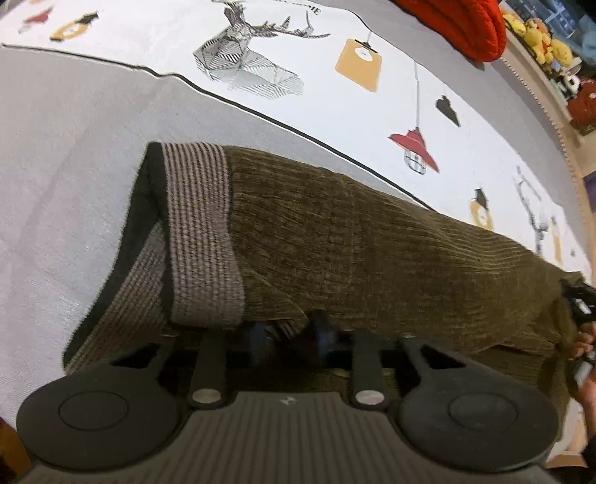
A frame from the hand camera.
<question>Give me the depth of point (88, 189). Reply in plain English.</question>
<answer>Point (88, 189) sits about 17 cm away.</answer>
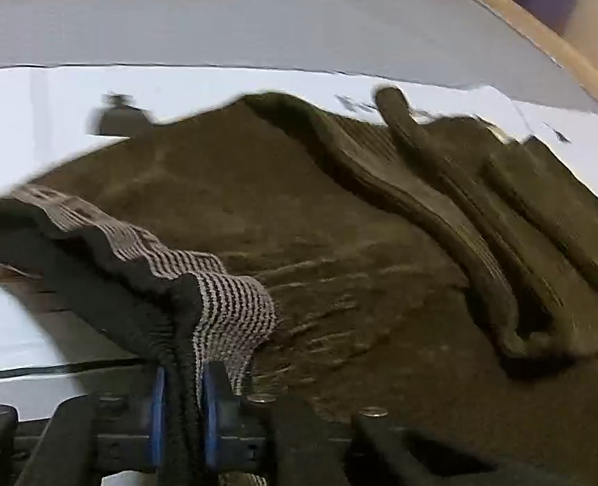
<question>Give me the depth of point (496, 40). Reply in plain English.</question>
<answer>Point (496, 40) sits about 101 cm away.</answer>
